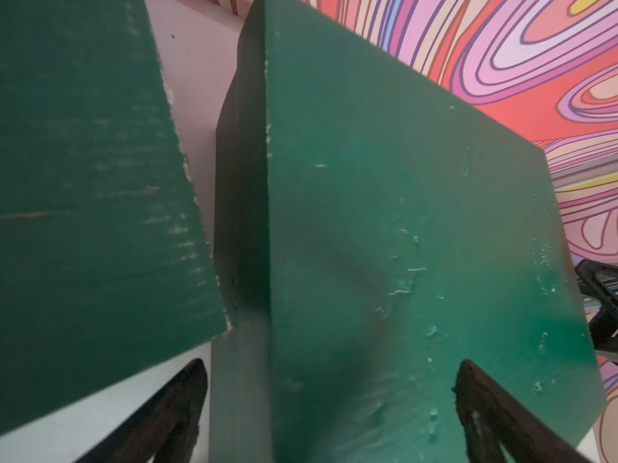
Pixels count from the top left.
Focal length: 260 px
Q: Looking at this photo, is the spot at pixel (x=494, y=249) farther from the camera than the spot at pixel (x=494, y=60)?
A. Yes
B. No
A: B
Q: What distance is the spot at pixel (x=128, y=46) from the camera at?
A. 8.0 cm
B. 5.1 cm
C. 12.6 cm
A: A
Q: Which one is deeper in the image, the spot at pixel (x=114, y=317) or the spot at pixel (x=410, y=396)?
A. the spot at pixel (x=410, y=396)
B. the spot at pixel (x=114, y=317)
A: A
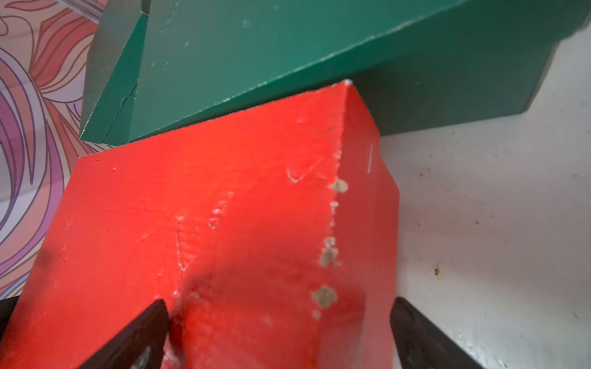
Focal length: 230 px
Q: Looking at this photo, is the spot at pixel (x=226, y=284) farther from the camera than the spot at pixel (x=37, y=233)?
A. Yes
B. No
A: B
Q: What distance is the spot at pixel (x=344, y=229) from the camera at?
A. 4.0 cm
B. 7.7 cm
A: B
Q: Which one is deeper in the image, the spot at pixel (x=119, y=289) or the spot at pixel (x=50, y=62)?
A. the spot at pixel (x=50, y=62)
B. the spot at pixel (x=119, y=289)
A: A
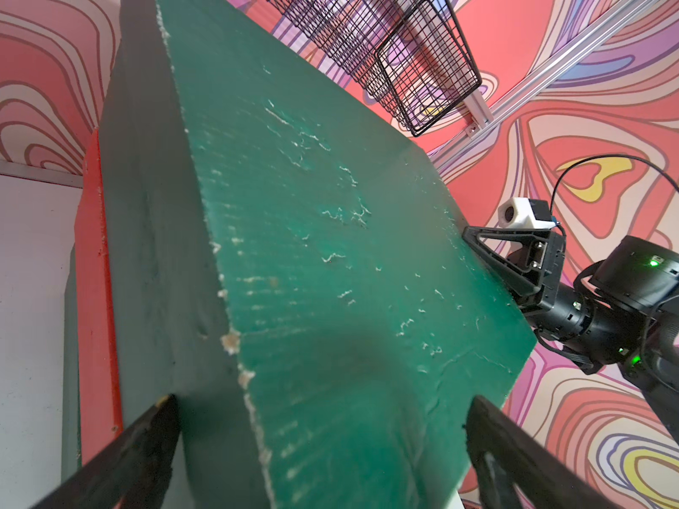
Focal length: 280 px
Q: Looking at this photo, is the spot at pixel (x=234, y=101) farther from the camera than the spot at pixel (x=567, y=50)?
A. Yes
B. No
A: B
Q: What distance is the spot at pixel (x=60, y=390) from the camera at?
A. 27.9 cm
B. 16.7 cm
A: A
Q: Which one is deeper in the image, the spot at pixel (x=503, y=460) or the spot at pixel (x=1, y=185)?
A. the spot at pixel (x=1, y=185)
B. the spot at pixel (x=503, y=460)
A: A
